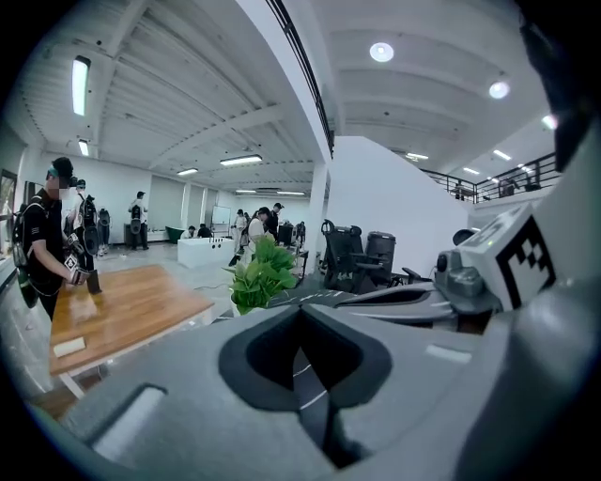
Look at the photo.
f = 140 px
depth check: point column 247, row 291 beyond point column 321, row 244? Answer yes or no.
No.
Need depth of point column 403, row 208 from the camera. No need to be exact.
10 ft.
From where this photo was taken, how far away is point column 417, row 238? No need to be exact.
10 ft.
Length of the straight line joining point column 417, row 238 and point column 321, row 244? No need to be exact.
9 ft.
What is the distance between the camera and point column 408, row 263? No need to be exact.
11 ft.
